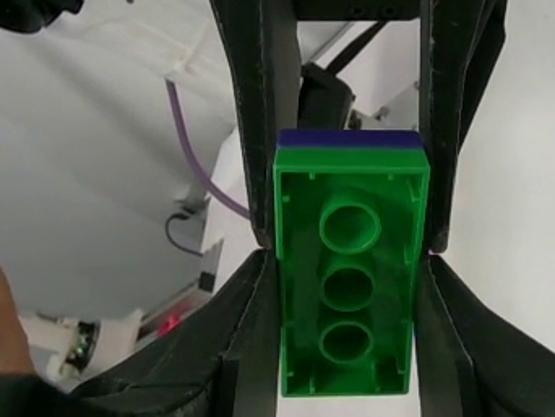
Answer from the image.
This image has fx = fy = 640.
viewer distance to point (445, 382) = 4 inches
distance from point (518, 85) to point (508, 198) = 4 inches
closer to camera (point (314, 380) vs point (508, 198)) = point (314, 380)
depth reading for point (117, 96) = 48 inches
